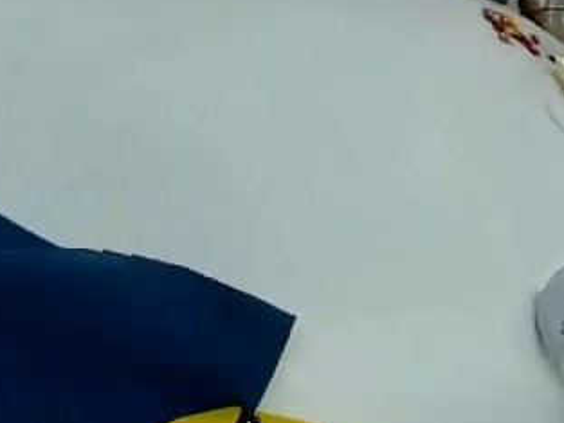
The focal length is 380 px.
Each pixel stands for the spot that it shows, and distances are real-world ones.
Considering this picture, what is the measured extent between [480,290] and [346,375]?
0.095 m

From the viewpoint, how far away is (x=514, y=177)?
261mm

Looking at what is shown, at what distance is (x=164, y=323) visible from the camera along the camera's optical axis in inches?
4.82

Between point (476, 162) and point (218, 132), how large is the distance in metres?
0.184

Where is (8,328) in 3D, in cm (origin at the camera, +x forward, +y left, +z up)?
(10.7, 9.9, -4.2)

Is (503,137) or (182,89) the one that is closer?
(182,89)

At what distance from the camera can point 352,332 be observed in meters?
0.150

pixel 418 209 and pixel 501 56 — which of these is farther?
pixel 501 56

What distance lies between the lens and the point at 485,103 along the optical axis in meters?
0.322

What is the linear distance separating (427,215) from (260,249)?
101 mm

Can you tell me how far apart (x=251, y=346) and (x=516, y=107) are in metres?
0.385

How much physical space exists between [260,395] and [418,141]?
0.630ft

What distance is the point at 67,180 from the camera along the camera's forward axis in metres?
0.155

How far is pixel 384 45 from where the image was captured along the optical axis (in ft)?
1.061

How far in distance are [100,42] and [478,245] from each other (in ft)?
0.905

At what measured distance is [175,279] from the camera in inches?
5.29

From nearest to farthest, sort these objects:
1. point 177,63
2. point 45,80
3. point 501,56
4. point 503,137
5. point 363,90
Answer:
point 45,80
point 177,63
point 363,90
point 503,137
point 501,56

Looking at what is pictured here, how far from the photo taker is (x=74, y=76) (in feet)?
0.649

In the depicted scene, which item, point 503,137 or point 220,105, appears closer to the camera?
point 220,105

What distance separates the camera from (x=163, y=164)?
0.571 ft

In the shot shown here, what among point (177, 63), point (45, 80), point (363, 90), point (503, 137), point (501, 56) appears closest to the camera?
point (45, 80)

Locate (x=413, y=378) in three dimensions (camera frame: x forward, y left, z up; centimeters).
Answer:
(14.4, -5.8, -7.0)

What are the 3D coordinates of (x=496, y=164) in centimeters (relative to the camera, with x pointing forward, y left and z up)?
(26.1, -16.7, 3.8)
